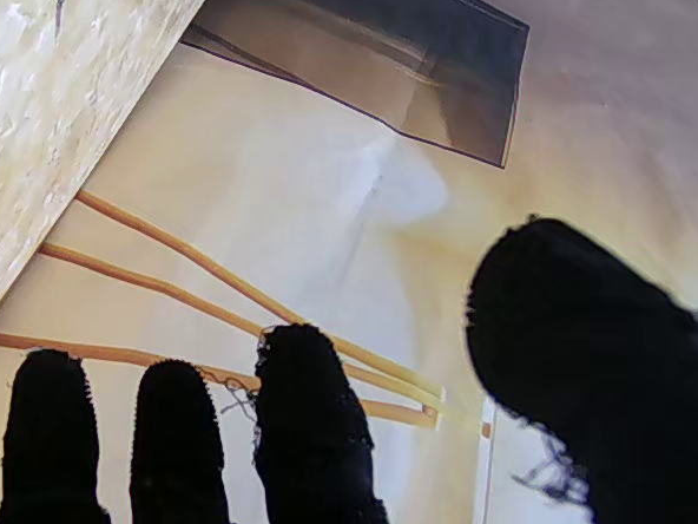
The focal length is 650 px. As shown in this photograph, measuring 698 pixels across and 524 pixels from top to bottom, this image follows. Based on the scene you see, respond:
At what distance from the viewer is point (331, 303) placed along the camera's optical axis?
56.7 centimetres

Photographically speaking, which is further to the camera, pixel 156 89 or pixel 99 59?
pixel 156 89

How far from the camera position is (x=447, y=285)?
0.621 metres

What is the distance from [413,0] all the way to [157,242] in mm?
527

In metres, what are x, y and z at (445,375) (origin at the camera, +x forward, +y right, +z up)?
(0.561, 0.078, -0.097)

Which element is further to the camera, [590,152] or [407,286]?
[590,152]

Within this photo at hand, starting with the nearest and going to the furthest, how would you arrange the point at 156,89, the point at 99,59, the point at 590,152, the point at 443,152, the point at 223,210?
the point at 99,59
the point at 223,210
the point at 156,89
the point at 443,152
the point at 590,152

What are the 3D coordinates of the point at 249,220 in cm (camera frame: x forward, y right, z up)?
(59.1, -9.3, 3.8)

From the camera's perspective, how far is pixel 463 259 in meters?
0.646

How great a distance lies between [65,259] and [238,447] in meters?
0.220

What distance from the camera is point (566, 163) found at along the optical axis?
2.587 ft

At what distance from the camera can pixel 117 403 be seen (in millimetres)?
462

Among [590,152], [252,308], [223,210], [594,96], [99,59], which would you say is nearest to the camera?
[99,59]

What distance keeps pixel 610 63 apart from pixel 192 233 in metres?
0.648

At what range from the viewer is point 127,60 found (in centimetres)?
50.9

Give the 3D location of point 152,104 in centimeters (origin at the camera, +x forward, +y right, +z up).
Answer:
(63.9, -19.8, 15.9)

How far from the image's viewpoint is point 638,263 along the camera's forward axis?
72.8cm

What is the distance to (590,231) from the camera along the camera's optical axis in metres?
0.733

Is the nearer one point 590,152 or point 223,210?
point 223,210

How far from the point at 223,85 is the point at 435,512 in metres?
0.466

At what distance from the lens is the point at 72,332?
487 mm

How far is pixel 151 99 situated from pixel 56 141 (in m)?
0.225

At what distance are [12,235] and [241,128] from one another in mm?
286
